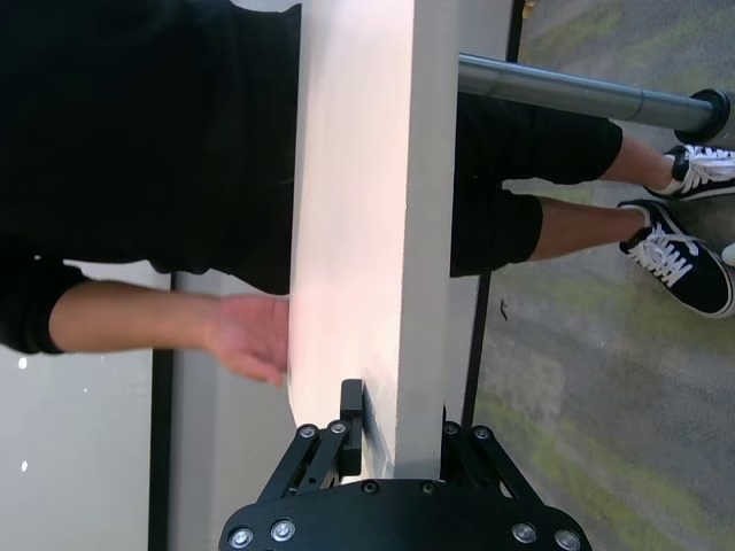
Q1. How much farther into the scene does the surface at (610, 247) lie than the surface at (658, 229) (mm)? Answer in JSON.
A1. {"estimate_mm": 204}

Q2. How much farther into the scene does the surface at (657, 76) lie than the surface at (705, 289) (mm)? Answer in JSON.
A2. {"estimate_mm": 175}

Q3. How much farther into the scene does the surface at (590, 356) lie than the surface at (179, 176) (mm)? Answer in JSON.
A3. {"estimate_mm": 602}

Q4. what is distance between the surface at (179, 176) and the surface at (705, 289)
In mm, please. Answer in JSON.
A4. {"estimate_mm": 846}

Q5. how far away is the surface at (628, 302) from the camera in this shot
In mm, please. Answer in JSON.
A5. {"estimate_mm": 990}

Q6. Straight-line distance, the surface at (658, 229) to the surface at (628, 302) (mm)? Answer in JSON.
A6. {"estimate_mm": 210}

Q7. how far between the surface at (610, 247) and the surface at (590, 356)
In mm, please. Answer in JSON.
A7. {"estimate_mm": 266}

